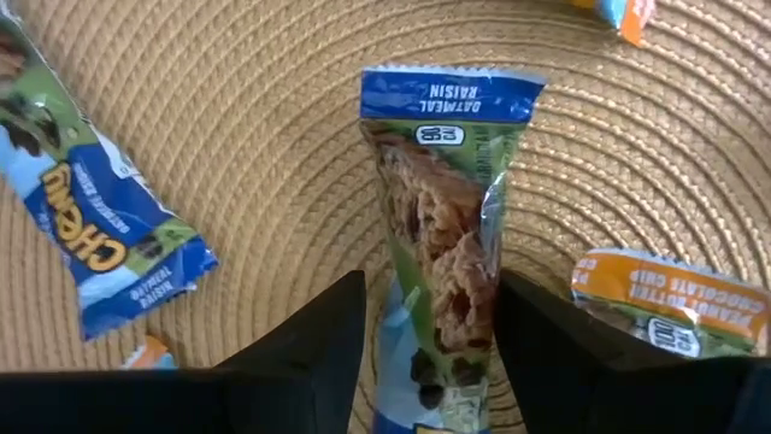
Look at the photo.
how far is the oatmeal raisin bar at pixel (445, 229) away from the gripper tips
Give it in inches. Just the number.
1.1

